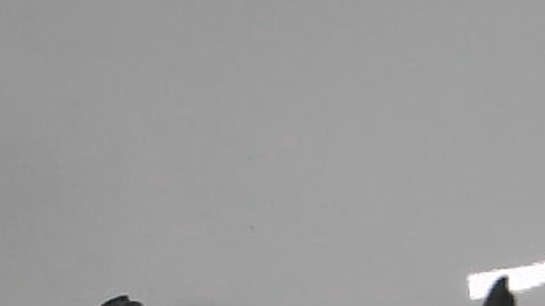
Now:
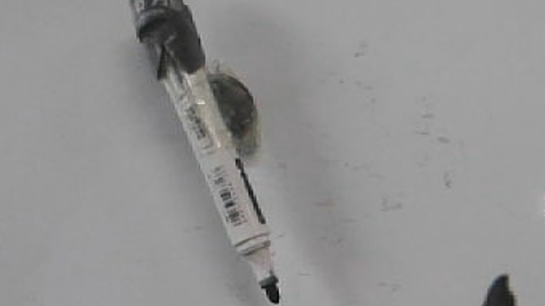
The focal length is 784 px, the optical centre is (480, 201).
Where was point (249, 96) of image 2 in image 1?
out of view
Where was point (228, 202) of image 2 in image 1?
out of view
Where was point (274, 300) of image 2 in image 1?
out of view
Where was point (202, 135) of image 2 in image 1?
out of view
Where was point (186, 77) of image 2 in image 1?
out of view
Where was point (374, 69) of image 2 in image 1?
out of view
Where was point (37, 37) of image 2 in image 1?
out of view
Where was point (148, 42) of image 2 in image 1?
out of view
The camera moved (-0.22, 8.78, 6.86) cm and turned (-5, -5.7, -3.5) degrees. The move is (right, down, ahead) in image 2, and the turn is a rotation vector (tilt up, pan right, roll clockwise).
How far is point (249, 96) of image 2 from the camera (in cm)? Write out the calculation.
Match in image 1: out of view, so can't triangulate
Depth by eye ~ 31.3 cm
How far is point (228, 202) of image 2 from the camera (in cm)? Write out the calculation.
Match in image 1: out of view, so can't triangulate
Depth by eye ~ 29.1 cm
